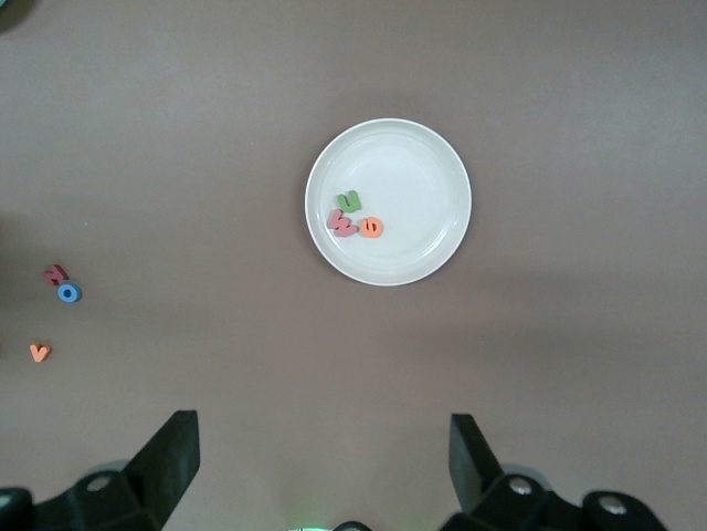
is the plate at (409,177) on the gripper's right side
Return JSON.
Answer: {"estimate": true}
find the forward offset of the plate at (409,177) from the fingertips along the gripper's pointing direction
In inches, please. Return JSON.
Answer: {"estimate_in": 14.7}
